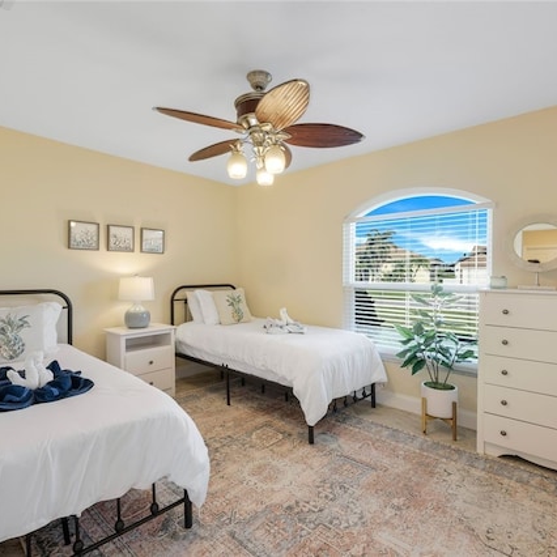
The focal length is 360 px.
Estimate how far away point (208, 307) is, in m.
4.084
